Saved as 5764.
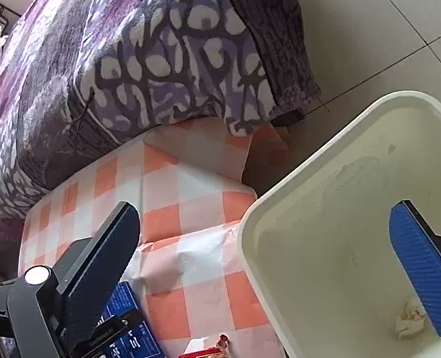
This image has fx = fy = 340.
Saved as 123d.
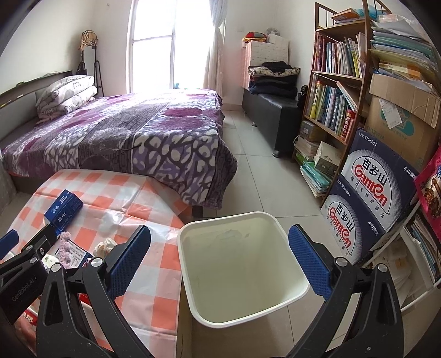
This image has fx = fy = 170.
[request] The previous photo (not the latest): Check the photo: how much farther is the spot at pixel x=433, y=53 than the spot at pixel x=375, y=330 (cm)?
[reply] 9.4 centimeters
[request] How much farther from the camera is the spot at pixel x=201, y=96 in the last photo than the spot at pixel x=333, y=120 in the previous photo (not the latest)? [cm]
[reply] 55.2 centimeters
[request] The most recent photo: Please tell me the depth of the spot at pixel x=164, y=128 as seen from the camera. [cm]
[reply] 56.3 centimeters
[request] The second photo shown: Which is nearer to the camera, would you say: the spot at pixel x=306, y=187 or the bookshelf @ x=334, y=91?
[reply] The bookshelf @ x=334, y=91
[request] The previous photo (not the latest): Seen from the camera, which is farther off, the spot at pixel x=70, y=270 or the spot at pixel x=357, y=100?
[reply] The spot at pixel x=357, y=100
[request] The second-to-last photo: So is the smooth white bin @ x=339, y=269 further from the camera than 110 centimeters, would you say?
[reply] No
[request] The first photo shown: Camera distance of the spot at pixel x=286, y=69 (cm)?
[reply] 43.2 centimeters
